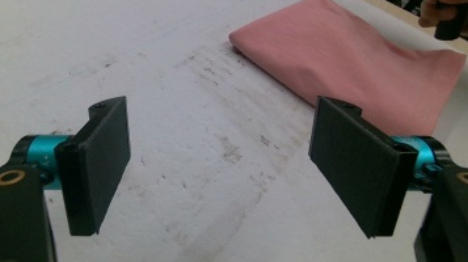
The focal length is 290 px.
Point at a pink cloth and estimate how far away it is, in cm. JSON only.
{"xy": [313, 45], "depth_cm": 27.7}
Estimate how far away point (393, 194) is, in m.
0.07
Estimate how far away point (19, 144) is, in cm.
8.3
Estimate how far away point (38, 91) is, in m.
0.20
